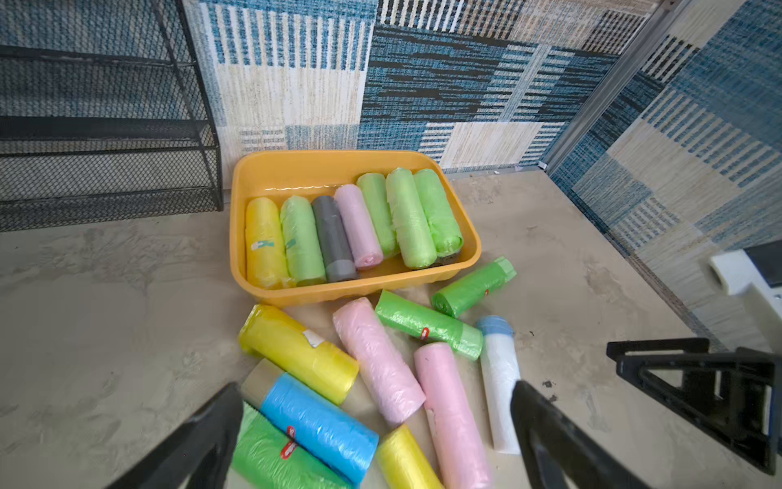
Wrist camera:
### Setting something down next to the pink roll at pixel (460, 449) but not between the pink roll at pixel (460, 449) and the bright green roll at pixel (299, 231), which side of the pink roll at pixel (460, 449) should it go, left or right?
right

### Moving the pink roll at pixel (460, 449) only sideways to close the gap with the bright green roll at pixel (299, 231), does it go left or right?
left

